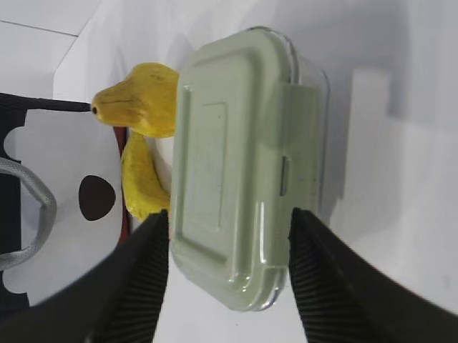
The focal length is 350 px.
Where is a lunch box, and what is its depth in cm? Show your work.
Position in the image: (243, 164)
Opposite edges: (238, 310), (258, 26)
Span in pixels = √((258 - 238)² + (310 - 26)²) = 285 px
Real span ≈ 14.0 cm
Depth = focal length × real span / span in pixels = 350 × 14.0 / 285 = 17.2 cm
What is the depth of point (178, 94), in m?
0.22
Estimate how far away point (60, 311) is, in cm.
6.5
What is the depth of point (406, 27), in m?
0.17
